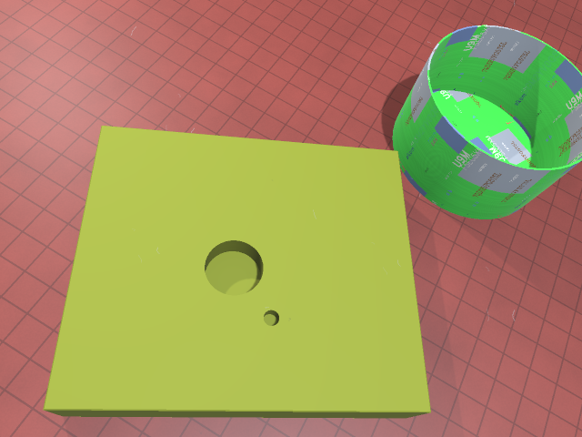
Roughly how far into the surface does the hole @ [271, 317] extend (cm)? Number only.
0.7
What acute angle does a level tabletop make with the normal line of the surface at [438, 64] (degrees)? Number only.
0
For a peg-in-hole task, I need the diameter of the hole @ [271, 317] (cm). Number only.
0.7
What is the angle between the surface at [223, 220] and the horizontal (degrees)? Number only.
0
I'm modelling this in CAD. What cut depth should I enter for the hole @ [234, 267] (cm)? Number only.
1.4
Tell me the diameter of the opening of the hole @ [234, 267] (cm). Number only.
2.8
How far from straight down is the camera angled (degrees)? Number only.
28
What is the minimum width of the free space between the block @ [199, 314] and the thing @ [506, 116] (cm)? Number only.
1.6
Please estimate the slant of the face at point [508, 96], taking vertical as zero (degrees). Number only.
1
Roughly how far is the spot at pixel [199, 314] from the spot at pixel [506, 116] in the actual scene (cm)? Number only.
25.9
